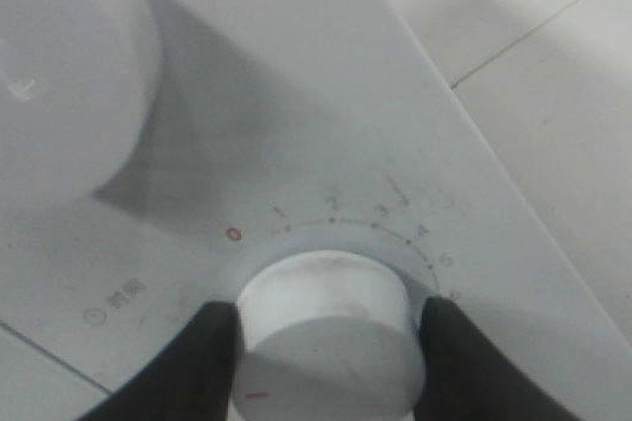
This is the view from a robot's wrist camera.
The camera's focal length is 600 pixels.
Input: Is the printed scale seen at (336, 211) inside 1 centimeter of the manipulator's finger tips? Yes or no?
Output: no
